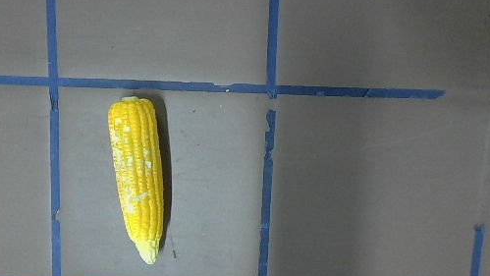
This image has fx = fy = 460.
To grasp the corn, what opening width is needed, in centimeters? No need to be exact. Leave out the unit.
5
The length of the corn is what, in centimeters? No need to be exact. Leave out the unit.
18
